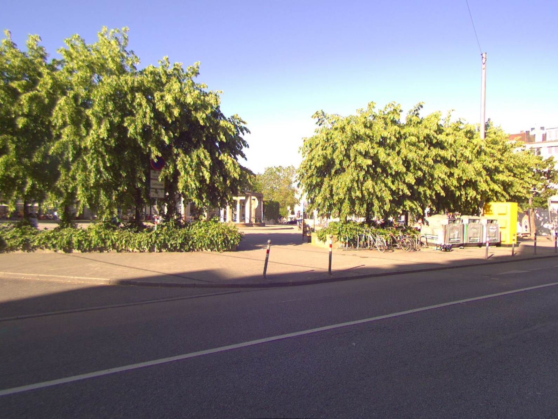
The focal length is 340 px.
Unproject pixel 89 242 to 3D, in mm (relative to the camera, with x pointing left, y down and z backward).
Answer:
(7033, 1185, -12848)

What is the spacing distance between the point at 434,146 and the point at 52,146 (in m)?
16.7

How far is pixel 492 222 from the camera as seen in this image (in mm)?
18530

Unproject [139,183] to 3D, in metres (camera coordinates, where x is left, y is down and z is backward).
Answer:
(5.22, -0.93, -12.92)

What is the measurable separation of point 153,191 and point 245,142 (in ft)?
14.1

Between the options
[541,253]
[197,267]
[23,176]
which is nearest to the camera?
[197,267]

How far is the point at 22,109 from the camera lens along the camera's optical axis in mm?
11472

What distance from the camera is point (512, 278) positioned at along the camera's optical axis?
344 inches

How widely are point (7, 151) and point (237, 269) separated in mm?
8494

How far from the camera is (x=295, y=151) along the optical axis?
61.3ft

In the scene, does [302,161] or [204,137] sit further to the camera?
[302,161]

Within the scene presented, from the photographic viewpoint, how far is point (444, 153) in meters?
17.5

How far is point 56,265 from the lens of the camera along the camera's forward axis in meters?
9.59

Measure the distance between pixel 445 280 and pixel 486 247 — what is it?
1080cm

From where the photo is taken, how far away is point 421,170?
1725cm

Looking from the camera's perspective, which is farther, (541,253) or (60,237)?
(541,253)

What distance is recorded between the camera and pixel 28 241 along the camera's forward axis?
1255 cm

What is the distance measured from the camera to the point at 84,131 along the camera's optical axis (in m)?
11.9

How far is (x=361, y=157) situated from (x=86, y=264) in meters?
11.3

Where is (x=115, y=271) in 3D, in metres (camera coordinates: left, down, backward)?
(4.24, 1.53, -8.94)

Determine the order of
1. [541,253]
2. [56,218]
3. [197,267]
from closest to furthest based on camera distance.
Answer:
1. [197,267]
2. [56,218]
3. [541,253]

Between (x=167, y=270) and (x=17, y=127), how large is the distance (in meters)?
7.66

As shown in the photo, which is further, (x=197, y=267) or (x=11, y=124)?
(x=11, y=124)
